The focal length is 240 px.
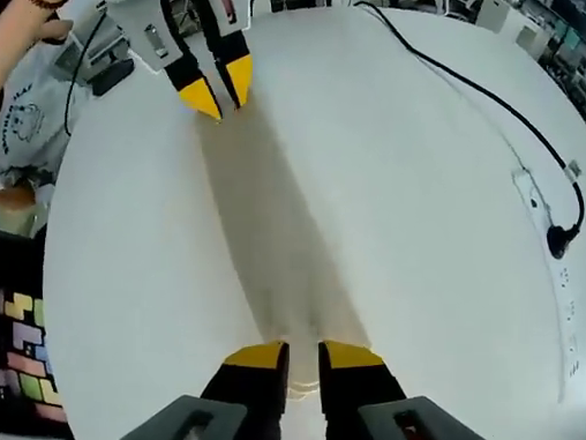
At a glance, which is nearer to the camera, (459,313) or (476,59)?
(459,313)

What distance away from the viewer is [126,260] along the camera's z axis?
17.8 cm

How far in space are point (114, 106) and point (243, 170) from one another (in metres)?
0.287

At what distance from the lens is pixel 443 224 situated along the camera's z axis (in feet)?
0.555

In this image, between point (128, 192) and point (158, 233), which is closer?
point (158, 233)

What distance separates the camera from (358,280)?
0.160 meters

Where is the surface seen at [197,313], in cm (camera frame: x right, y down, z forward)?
(-7.0, 6.7, 15.8)

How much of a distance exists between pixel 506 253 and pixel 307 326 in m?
0.187

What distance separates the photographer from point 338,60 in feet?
0.839

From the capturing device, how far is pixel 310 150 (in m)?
0.202

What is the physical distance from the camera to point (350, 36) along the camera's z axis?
0.284m

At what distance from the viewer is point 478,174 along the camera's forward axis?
0.184 metres

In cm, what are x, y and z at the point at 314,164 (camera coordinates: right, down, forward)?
(1.7, -4.6, 19.7)

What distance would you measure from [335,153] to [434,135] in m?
0.108

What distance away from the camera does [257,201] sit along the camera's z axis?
0.188 metres

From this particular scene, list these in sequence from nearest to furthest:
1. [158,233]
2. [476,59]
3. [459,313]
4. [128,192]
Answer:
1. [459,313]
2. [158,233]
3. [128,192]
4. [476,59]

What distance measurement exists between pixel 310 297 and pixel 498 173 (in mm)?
228

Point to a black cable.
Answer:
(495, 97)
